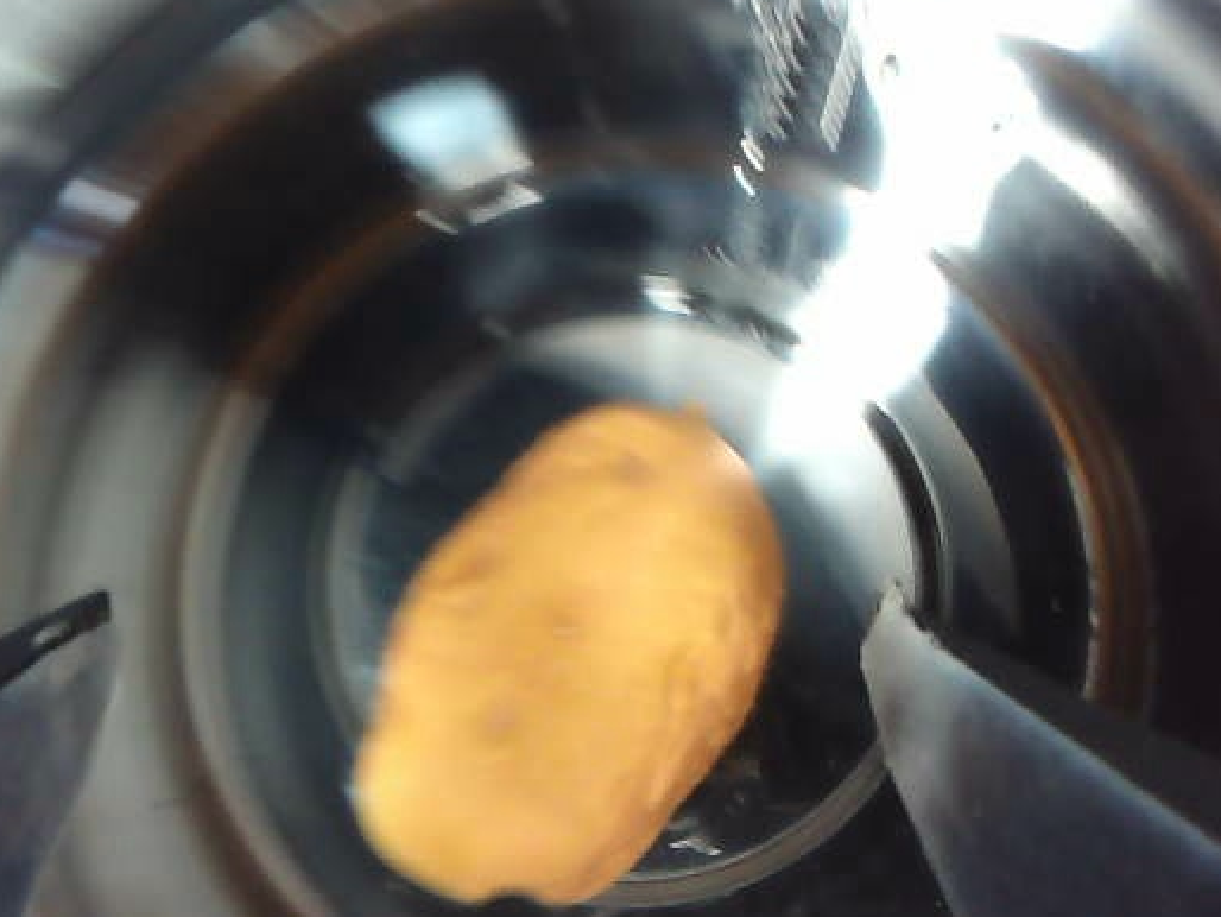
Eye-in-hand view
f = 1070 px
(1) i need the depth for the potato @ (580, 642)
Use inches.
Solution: 6.7
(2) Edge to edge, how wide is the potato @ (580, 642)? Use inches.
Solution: 2.3
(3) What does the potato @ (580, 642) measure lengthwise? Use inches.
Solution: 3.5
